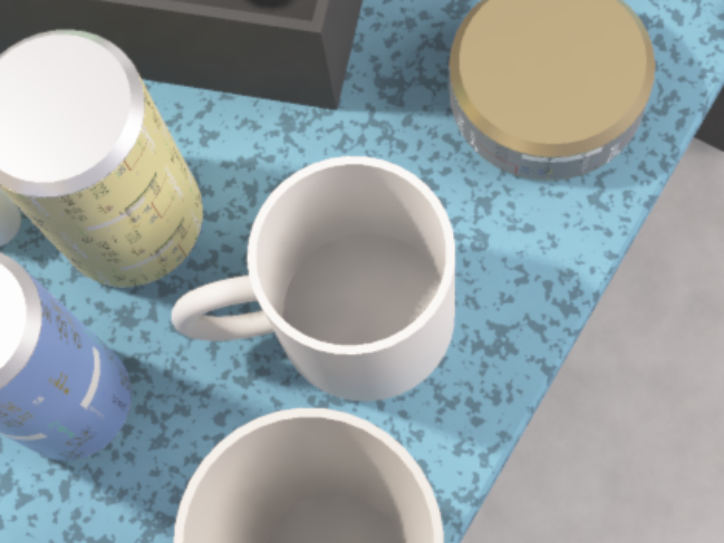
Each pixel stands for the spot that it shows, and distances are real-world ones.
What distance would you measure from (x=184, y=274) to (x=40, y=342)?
0.14 metres

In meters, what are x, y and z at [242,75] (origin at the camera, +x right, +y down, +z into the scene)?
(-0.053, -0.087, 0.555)

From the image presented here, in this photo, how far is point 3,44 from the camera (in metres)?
0.58

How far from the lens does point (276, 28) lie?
50.4 cm

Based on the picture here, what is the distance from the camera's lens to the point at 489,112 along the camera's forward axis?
1.734ft

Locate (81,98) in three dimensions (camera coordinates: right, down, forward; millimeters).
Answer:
(-101, -62, 447)

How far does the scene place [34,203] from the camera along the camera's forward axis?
44.9cm

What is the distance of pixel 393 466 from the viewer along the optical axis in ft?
1.44

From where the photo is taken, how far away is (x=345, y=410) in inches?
20.92

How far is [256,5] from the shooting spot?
0.59 m

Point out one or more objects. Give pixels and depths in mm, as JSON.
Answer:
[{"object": "can", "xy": [87, 157], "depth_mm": 440}]

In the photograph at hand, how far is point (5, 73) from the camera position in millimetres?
452
